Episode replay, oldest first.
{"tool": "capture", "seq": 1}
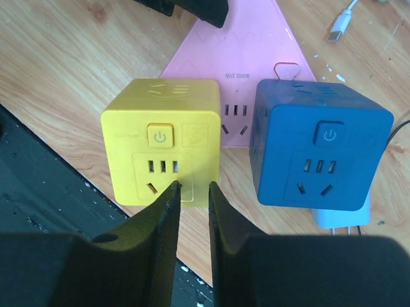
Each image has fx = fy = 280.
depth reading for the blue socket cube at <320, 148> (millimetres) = 136
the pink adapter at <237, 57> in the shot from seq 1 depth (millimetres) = 177
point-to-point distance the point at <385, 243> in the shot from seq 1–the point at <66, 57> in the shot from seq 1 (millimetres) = 251
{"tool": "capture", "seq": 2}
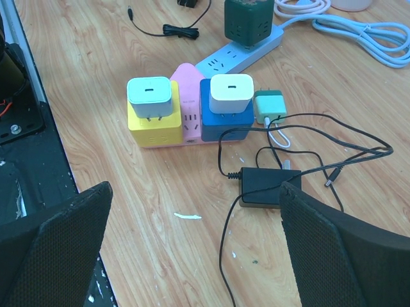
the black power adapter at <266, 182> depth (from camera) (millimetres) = 328
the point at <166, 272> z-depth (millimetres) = 311
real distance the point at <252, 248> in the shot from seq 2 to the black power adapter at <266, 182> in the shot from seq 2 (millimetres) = 80
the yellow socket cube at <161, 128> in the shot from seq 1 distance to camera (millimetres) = 132
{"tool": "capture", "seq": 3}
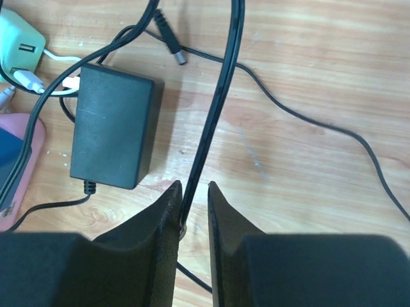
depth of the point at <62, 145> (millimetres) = 217
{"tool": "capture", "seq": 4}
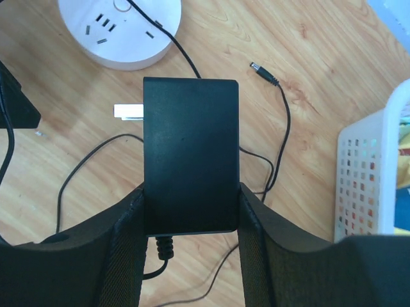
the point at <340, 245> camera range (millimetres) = 38
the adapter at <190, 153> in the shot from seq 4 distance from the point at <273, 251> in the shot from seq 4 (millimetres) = 68
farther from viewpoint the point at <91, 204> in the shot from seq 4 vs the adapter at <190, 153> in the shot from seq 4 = point at <91, 204> in the shot from seq 4
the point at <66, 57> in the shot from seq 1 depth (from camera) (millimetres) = 224
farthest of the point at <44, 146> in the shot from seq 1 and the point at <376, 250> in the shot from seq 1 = point at <44, 146> in the shot from seq 1
